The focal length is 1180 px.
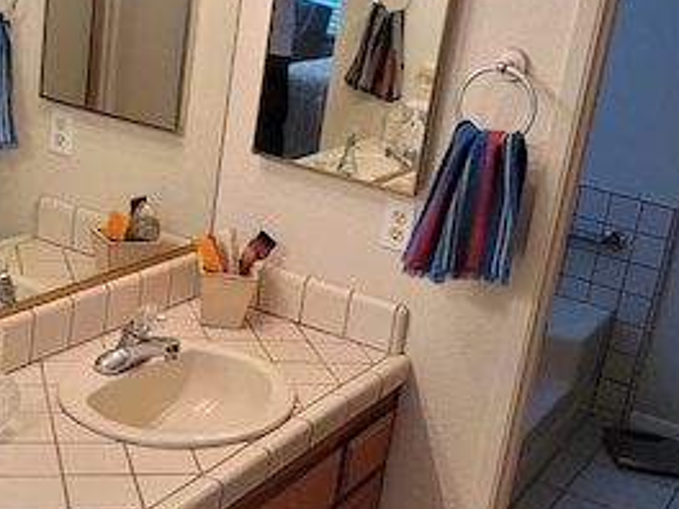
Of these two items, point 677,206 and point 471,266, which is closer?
point 471,266

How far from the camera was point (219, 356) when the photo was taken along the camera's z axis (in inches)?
97.4

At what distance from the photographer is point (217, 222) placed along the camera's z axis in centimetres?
278

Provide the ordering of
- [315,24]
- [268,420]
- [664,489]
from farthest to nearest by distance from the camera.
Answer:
[664,489], [315,24], [268,420]

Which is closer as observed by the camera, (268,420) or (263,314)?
(268,420)

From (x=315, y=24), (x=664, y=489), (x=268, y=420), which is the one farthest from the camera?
(x=664, y=489)

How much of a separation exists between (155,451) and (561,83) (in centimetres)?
107

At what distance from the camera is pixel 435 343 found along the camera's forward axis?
8.50ft

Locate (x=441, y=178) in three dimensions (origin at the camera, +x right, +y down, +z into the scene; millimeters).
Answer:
(203, -153, 2395)

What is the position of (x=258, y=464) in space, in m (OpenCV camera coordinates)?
(-0.14, 0.37, 2.04)

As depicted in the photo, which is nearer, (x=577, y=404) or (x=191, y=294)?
(x=191, y=294)

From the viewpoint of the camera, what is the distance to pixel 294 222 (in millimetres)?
2690

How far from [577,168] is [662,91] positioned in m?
2.03

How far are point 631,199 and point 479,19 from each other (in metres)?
2.15

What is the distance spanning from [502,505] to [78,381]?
104 centimetres

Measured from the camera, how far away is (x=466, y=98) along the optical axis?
8.05 feet

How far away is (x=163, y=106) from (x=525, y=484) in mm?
1938

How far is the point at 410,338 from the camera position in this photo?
8.58 feet

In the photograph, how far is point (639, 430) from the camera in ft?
14.7

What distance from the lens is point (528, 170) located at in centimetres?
240

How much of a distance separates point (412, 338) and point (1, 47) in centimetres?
108

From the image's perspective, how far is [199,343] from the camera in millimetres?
2513

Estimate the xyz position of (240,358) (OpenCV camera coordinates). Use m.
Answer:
(-0.21, 0.22, 2.46)
